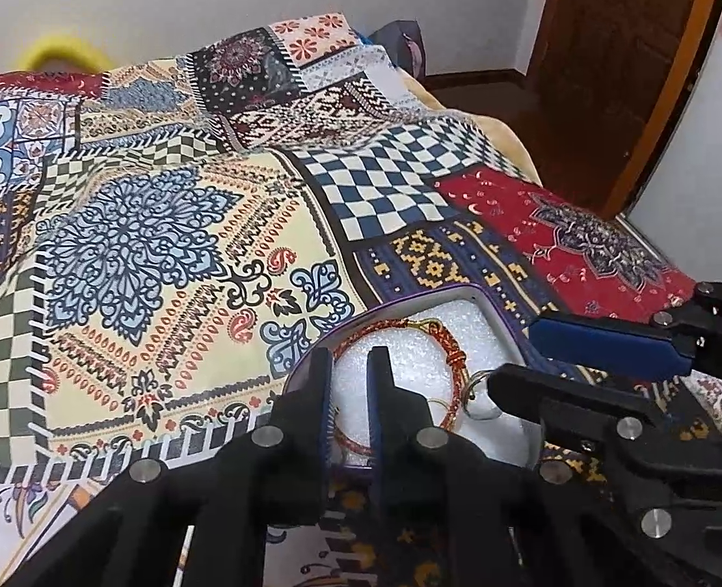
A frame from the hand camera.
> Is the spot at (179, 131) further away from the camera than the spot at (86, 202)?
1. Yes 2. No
1
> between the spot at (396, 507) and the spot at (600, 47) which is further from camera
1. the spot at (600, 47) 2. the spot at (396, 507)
1
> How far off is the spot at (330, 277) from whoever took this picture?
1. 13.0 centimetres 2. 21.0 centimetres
2
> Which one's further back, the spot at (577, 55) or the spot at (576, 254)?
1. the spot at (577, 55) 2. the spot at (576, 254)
1
